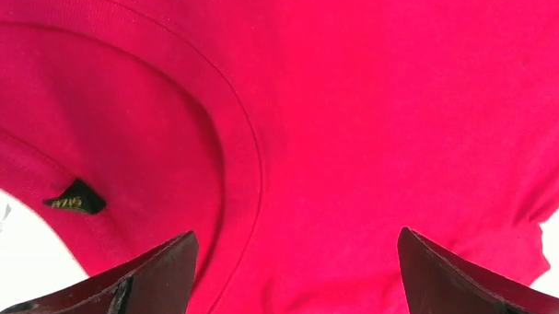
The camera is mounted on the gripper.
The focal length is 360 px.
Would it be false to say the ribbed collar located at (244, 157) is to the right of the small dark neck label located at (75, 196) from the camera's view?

no

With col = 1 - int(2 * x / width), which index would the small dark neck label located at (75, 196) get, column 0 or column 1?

column 1

